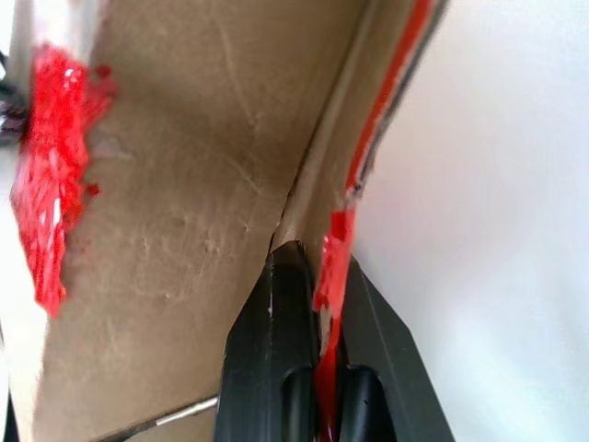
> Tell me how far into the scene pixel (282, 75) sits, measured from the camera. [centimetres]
Roughly 7.6 cm.
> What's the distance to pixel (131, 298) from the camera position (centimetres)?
Roughly 8.4 cm from the viewpoint.
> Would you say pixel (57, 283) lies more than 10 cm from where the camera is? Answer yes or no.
No.
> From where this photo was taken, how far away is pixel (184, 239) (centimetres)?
Roughly 8.3 cm from the viewpoint.
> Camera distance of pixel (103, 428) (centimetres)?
Close to 9.7 cm.
